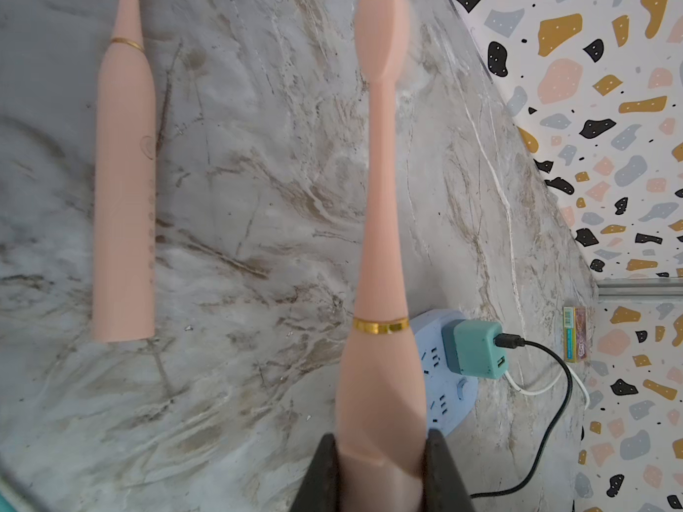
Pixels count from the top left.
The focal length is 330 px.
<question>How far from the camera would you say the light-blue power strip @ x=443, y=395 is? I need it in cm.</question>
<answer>28.4</answer>
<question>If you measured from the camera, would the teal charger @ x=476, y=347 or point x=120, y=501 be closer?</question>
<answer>point x=120, y=501</answer>
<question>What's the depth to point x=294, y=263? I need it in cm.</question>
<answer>23.9</answer>
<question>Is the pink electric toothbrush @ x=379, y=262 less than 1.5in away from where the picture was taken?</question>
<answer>no</answer>
